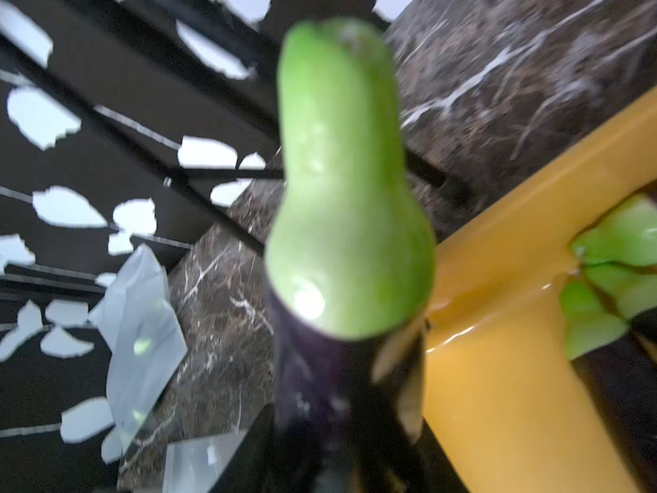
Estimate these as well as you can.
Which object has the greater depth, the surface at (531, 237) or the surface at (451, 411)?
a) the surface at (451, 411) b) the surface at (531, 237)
a
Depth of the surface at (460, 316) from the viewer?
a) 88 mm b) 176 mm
b
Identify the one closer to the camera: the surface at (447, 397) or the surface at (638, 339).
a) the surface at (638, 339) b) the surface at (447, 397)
a
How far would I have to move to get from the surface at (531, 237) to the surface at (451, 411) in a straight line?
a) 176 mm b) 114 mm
b
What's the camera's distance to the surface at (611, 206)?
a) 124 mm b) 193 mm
a
